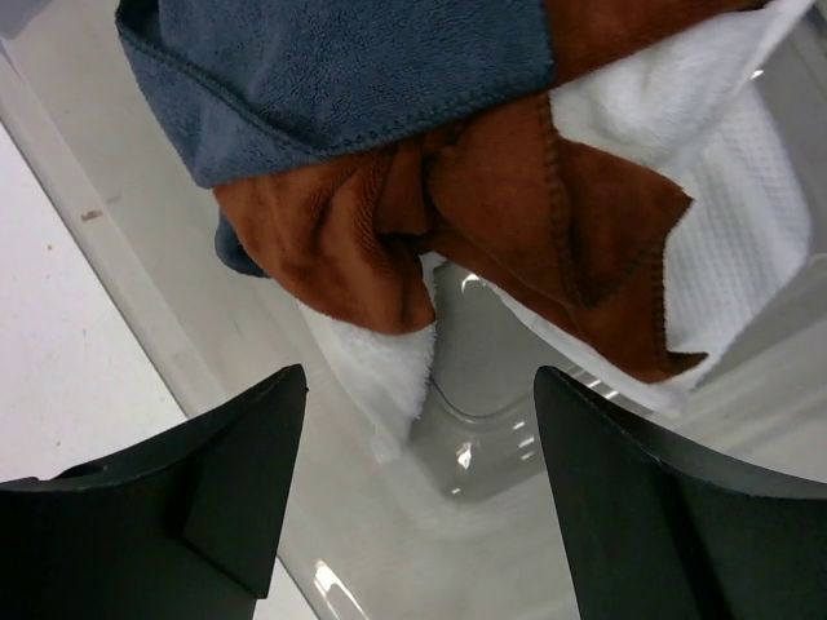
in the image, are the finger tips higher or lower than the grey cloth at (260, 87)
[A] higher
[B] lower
B
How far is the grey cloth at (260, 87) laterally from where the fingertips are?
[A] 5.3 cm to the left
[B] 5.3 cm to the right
A
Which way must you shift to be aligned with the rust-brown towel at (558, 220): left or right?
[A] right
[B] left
A
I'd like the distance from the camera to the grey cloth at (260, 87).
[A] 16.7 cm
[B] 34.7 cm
A
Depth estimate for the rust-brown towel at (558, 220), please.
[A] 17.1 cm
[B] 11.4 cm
A
